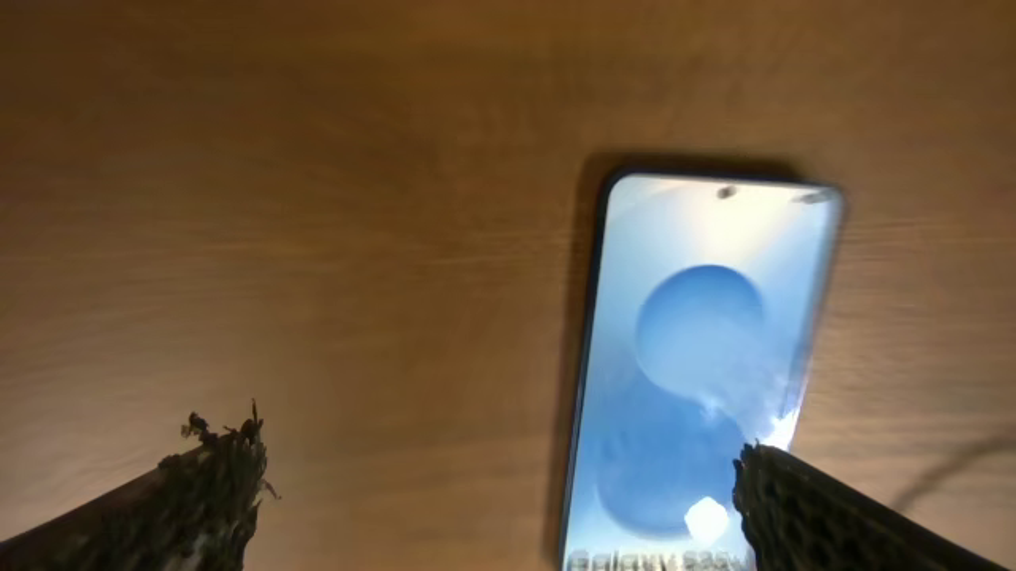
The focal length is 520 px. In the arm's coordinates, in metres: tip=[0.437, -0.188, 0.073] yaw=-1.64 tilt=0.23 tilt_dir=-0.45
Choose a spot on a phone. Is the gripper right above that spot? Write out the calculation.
Phone: at (715, 245)
Spot straight below the gripper: (485, 328)
Error right in the picture ≈ 0.073 m
Error up in the picture ≈ 0.030 m
Picture right, in the arm's axes = (cos(yaw), sin(yaw)) = (cos(-1.64), sin(-1.64)) = (-0.069, -0.998)
Picture up, in the arm's axes = (-sin(yaw), cos(yaw)) = (0.998, -0.069)
Move = error right · picture right + error up · picture up = 0.073 · (-0.069, -0.998) + 0.030 · (0.998, -0.069) = (0.025, -0.075) m
Goal = tip + move = (0.437, -0.188) + (0.025, -0.075) = (0.462, -0.263) m
Distance to move = √(0.025² + (-0.075)²) = 0.079 m
Lined up (within 0.02 m)? 0.079 ≥ 0.02, so no
